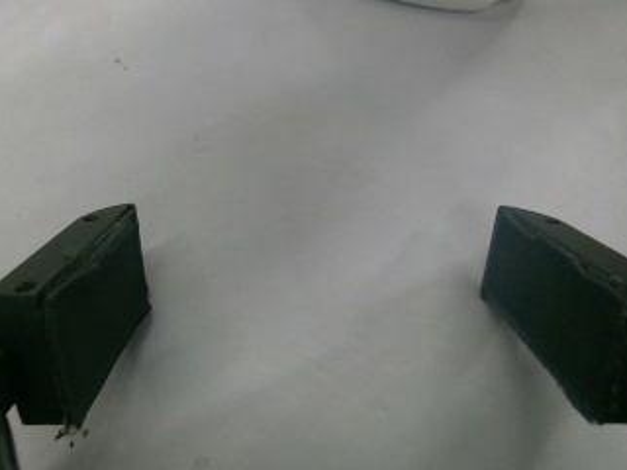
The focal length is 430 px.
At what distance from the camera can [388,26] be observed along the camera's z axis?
0.141m

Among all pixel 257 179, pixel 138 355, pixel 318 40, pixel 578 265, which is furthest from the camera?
pixel 318 40

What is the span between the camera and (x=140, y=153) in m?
0.114

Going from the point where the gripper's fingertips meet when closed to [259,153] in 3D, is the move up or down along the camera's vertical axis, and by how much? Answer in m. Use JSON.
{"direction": "up", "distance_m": 0.024}

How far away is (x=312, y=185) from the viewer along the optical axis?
0.113 meters

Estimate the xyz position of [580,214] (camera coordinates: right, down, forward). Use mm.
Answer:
(70, -5, 116)

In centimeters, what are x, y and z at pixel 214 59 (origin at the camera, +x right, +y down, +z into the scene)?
(-3.1, -5.4, 13.0)

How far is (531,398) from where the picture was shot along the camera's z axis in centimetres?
9.5

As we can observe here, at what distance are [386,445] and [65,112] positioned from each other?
0.121m

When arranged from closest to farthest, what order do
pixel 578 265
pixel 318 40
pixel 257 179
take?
pixel 578 265, pixel 257 179, pixel 318 40

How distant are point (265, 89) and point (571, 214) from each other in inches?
3.59

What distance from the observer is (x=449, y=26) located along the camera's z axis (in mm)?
143

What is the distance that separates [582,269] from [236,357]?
0.068m

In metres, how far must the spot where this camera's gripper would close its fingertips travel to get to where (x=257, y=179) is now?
0.025

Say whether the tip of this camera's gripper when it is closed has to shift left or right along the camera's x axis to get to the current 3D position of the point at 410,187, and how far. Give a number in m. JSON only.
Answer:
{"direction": "right", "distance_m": 0.023}

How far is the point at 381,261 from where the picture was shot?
106 millimetres

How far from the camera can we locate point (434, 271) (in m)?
0.106

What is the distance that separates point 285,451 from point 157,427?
2.7cm

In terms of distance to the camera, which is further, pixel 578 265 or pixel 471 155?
pixel 471 155

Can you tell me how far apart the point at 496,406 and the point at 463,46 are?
0.108 meters

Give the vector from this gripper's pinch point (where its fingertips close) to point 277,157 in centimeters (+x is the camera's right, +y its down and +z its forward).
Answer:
(-1.3, -2.3, 0.4)

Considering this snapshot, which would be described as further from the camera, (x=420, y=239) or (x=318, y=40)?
(x=318, y=40)

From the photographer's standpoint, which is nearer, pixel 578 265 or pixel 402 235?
pixel 578 265

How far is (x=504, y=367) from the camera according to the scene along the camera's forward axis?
0.320 ft

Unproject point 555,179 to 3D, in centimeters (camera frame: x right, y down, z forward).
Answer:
(6.6, -1.5, 12.0)

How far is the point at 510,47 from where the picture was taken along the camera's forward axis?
14.0 cm

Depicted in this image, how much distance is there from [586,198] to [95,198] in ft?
0.428
